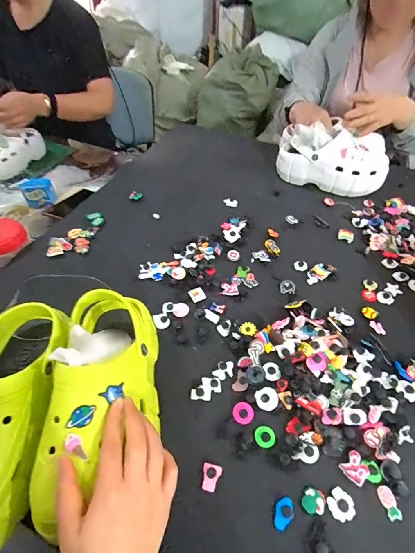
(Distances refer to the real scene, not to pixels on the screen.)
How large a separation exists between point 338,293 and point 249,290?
15.6cm

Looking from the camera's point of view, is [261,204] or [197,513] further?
[261,204]

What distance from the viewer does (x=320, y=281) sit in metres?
0.554

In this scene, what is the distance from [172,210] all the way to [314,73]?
0.659 m

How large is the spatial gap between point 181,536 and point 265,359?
230mm

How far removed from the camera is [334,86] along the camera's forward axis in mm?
935

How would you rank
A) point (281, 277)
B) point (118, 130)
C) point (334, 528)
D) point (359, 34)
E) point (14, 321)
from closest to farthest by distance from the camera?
point (334, 528)
point (14, 321)
point (281, 277)
point (359, 34)
point (118, 130)

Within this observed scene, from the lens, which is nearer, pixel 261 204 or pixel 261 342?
pixel 261 342

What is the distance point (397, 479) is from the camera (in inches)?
13.56

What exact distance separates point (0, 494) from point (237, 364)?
0.296 meters

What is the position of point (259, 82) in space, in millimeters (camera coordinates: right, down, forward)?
(347, -1298, 2036)

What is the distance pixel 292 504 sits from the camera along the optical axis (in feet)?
1.091

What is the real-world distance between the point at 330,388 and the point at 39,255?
1.833ft

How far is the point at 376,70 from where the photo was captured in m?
0.895

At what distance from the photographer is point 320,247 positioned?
610 mm

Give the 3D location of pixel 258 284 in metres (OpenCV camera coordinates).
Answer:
(0.091, 0.015, 0.548)

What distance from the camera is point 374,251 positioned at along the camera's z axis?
0.603 metres

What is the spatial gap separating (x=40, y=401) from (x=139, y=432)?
0.125m

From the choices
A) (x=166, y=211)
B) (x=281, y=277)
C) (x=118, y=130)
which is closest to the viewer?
(x=281, y=277)

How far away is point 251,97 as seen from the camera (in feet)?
6.747

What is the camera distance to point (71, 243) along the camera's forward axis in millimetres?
615

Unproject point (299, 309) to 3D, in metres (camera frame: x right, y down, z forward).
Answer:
(0.148, 0.052, 0.488)

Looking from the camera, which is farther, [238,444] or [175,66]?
[175,66]
